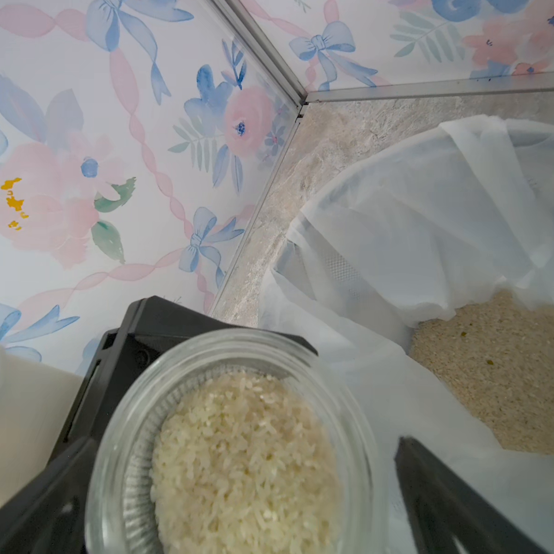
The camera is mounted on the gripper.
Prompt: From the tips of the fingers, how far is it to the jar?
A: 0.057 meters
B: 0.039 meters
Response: B

